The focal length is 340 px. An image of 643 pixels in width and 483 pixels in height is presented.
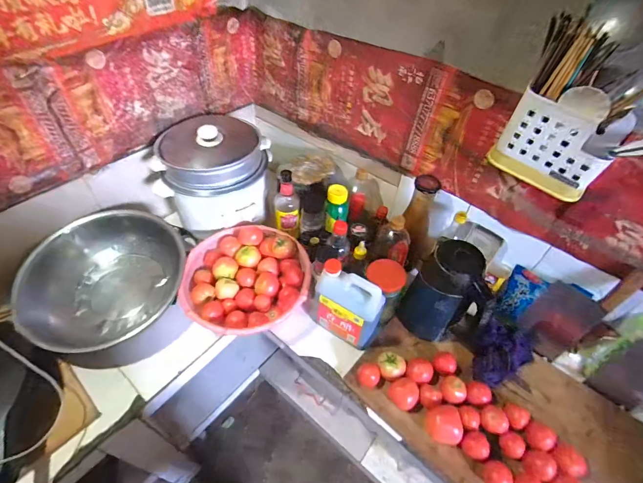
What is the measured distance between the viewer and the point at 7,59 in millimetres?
650

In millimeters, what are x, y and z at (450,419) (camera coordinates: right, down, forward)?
(270, 372, 707)

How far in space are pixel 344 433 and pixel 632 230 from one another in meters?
0.916

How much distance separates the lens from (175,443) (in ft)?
3.397

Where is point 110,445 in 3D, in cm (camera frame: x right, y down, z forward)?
(-66.6, 64.2, 106.6)

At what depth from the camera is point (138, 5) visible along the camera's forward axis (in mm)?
774

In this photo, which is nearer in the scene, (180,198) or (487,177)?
(487,177)

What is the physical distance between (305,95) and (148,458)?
127.7 centimetres

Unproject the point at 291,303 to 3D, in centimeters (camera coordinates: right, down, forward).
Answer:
(-7.6, 15.7, 85.9)

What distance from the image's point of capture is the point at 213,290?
87.6 centimetres

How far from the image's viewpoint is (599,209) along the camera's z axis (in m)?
0.675

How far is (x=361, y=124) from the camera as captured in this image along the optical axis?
0.947 m

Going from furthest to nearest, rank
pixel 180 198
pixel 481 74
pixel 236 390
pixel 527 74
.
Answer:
1. pixel 236 390
2. pixel 180 198
3. pixel 481 74
4. pixel 527 74

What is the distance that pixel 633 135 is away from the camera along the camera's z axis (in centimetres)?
57.1

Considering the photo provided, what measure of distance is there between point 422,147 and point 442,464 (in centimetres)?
71.1

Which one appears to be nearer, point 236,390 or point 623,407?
point 623,407

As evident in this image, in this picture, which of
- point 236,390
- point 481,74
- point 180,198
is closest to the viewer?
point 481,74

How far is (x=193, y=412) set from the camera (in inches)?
44.81

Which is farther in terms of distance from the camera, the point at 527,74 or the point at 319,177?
the point at 319,177

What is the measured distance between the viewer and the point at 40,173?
2.610 ft

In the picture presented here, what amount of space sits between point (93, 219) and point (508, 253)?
3.502 feet

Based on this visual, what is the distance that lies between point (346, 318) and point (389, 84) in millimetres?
574

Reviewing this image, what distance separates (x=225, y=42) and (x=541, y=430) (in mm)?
1255
